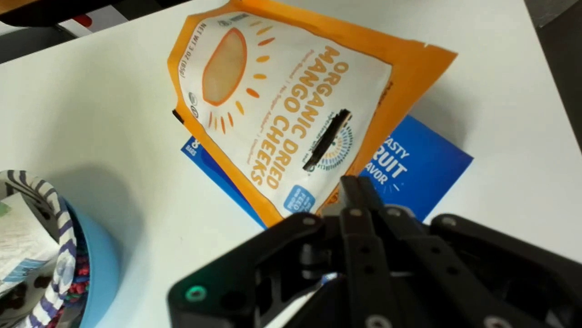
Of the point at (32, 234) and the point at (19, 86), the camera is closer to the point at (32, 234).
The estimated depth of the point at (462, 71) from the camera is 0.300 metres.
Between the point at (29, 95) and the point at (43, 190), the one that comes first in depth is the point at (43, 190).
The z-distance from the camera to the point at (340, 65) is 0.195 metres.
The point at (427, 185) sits 0.250 metres from the camera.
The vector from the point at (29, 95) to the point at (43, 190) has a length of 0.205 metres.
